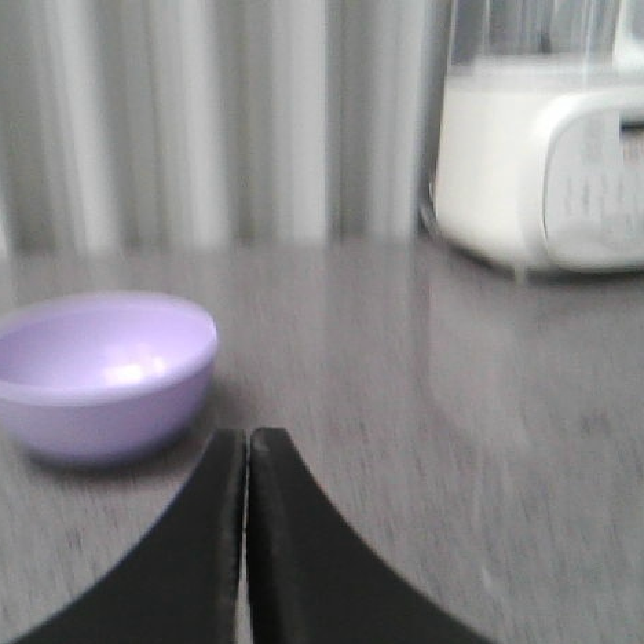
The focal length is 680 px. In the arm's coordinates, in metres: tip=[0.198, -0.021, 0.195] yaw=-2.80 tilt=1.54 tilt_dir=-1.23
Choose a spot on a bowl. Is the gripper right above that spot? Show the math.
Bowl: at (92, 379)
Spot straight below the gripper: below the image
Gap right in the image: about -0.098 m
Gap up in the image: about 0.278 m
Image right, in the arm's axes = (cos(yaw), sin(yaw)) = (cos(-2.80), sin(-2.80)) = (-0.942, -0.335)
Image up, in the arm's axes = (-sin(yaw), cos(yaw)) = (0.335, -0.942)
Move = gap right * image right + gap up * image up = -0.098 * (-0.942, -0.335) + 0.278 * (0.335, -0.942) = (0.185, -0.229) m
Target = tip + move = (0.198, -0.021) + (0.185, -0.229) = (0.383, -0.250) m
Distance to move = sqrt(0.185^2 + (-0.229)^2) = 0.294 m
Lined up (within 0.02 m)? 0.294 >= 0.02, so no
